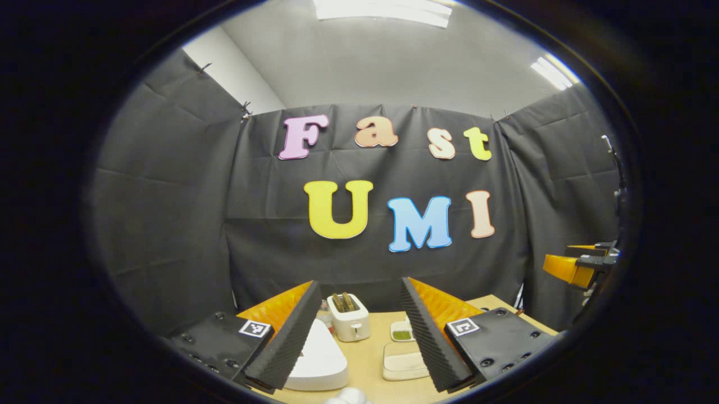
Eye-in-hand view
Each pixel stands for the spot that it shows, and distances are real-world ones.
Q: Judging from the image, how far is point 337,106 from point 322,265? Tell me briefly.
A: 108.5 cm or so.
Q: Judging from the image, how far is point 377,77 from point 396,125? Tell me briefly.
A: 166.4 cm or so.
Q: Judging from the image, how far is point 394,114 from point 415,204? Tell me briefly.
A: 65.1 cm or so.
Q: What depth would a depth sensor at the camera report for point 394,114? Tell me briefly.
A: About 98.5 cm from the camera.
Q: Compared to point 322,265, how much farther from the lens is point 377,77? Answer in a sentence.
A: My estimate is 100.4 cm.
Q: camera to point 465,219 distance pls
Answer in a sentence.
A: The camera is 86.3 cm from point 465,219.
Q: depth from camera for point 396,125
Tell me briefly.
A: Maybe 96.3 cm.
